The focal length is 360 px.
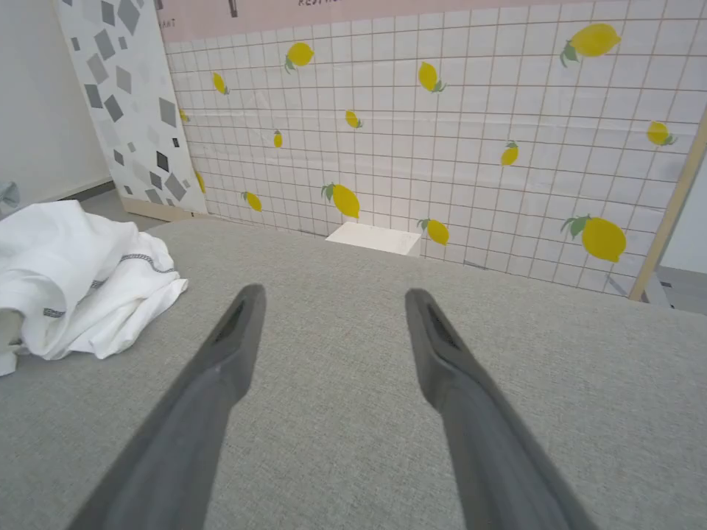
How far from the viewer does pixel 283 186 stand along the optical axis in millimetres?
1077

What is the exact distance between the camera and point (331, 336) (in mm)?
293

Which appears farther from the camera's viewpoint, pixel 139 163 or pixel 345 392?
pixel 139 163

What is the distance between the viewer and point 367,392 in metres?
0.245

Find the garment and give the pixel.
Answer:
(41, 287)

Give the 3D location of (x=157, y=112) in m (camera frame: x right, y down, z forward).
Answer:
(-0.656, -0.511, 1.155)

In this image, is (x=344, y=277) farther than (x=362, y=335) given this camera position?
Yes

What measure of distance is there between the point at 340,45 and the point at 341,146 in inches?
8.92

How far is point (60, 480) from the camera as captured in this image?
0.639 ft

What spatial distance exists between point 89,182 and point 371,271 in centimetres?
201.1

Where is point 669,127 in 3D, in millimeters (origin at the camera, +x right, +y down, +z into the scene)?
(532, -231, 638)

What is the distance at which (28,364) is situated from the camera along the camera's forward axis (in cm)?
27.6

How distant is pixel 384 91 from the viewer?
81.7 cm

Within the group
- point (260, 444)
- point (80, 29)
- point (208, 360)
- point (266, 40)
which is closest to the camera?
point (208, 360)

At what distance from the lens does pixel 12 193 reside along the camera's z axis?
1.155 meters

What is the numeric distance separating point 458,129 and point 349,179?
0.297 meters

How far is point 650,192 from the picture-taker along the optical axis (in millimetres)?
694

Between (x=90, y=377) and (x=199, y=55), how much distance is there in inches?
39.84
